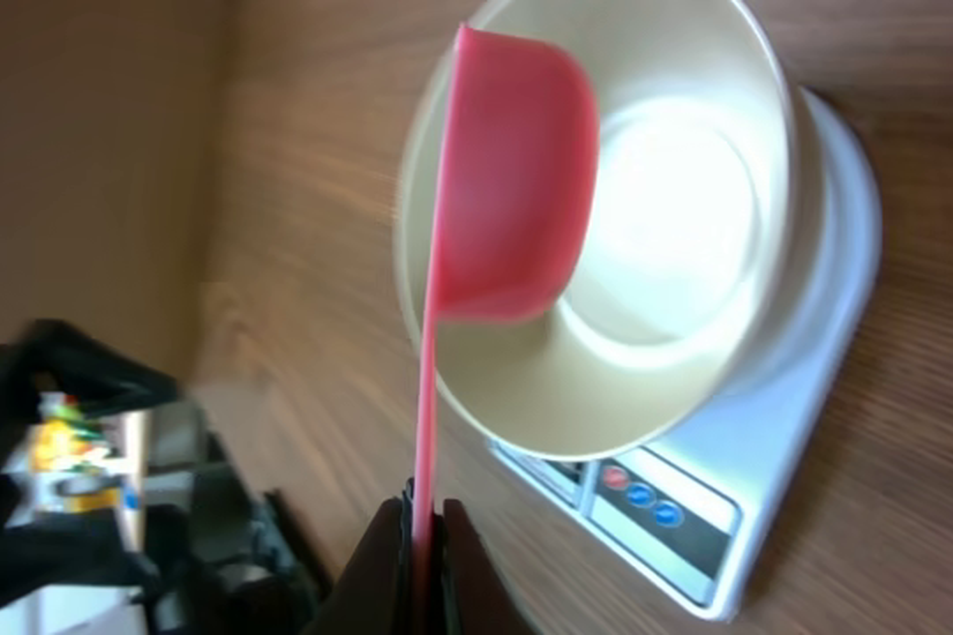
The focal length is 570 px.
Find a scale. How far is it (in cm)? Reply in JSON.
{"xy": [675, 501], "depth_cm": 24.4}
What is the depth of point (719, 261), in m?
0.206
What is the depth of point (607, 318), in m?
0.246
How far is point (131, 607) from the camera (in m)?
0.472
